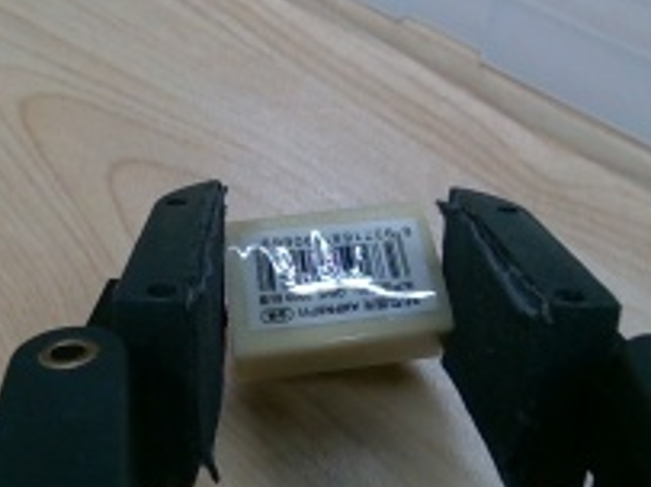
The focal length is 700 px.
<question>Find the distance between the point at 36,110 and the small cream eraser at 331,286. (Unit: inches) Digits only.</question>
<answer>3.6</answer>
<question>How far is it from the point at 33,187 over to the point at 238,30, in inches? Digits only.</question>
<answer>2.4</answer>
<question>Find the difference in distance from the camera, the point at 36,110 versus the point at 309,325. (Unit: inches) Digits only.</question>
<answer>2.3</answer>
